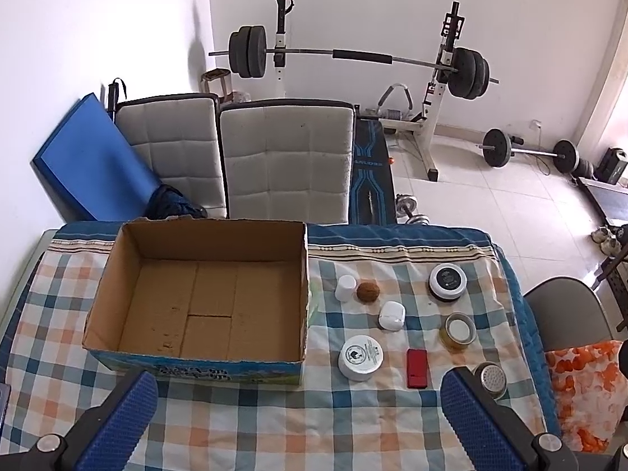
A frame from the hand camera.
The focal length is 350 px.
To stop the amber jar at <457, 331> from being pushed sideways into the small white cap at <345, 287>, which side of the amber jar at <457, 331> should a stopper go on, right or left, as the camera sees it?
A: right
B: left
B
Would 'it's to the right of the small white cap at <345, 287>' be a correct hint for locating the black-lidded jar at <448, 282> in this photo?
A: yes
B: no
A
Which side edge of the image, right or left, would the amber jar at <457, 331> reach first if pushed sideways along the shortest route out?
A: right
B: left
A
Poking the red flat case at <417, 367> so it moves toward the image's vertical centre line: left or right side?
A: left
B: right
B
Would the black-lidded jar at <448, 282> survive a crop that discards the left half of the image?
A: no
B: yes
B
